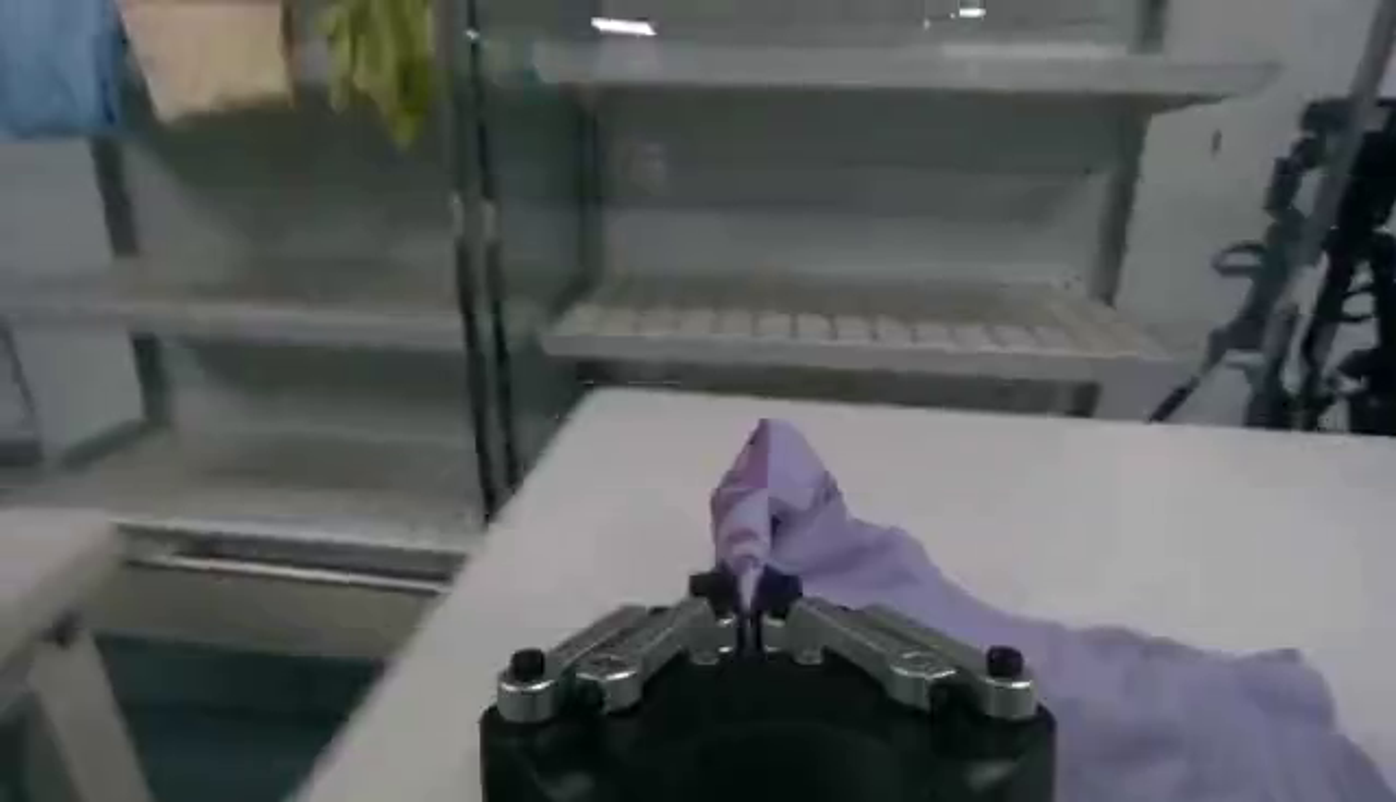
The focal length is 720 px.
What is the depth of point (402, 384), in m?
1.485
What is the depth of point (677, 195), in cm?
130.6
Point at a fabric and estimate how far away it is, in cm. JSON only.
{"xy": [210, 46], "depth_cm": 94.6}
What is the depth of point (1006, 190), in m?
1.242
